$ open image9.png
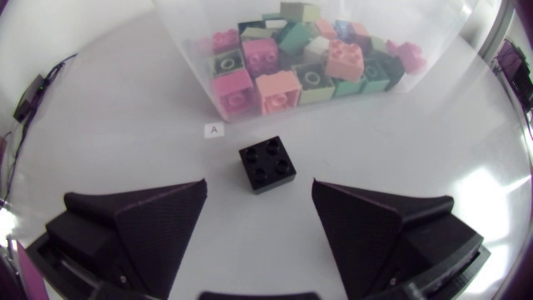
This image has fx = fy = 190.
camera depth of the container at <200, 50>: 3.6 inches.
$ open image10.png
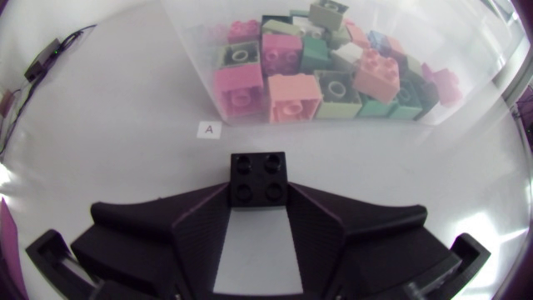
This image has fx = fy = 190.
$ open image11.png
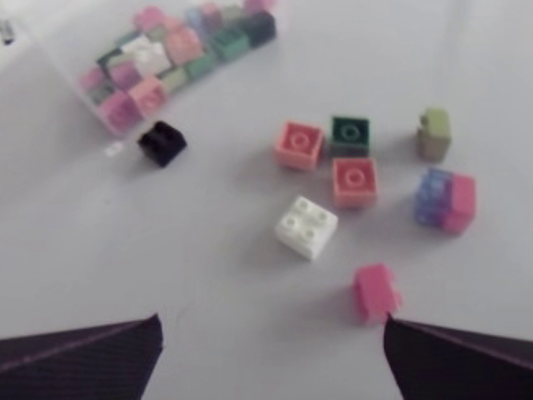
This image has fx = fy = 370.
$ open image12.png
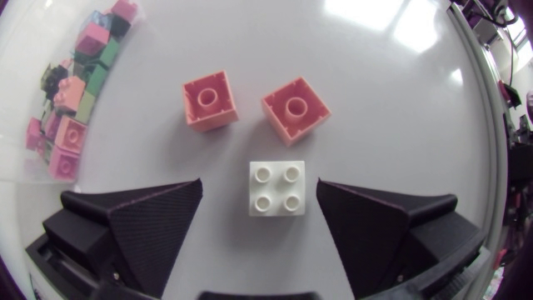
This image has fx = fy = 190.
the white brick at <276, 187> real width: 1.2 inches.
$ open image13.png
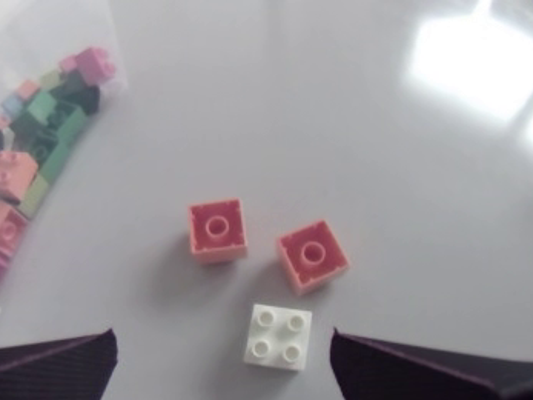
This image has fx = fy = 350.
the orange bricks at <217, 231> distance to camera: 8.1 inches.
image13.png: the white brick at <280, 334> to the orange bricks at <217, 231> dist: 2.8 inches.
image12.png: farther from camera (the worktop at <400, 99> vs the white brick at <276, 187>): The worktop.
